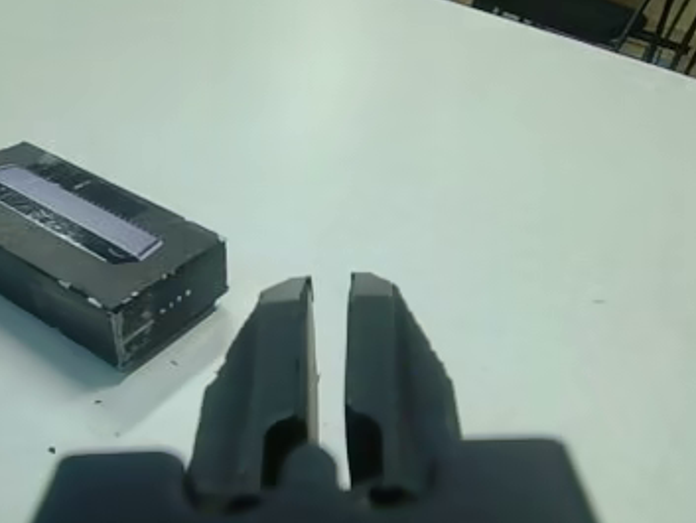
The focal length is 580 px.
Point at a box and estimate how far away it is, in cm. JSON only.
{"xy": [99, 261], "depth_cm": 20.0}
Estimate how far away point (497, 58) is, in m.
0.511
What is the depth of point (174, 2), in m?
0.507
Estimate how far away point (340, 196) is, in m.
0.305
